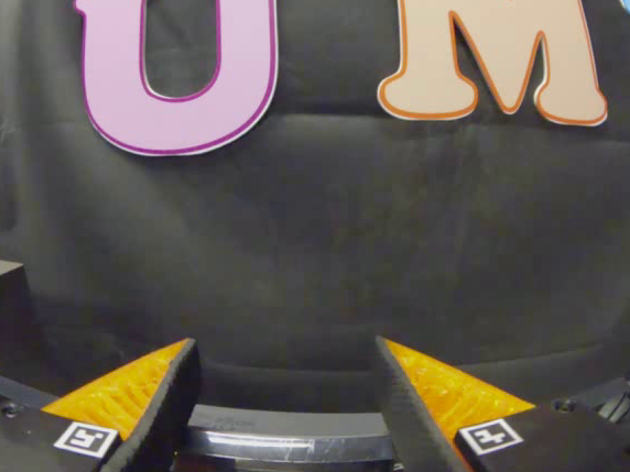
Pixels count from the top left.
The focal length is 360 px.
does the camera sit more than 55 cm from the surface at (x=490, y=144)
no
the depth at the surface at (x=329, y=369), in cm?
39.0
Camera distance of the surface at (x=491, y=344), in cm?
39.6
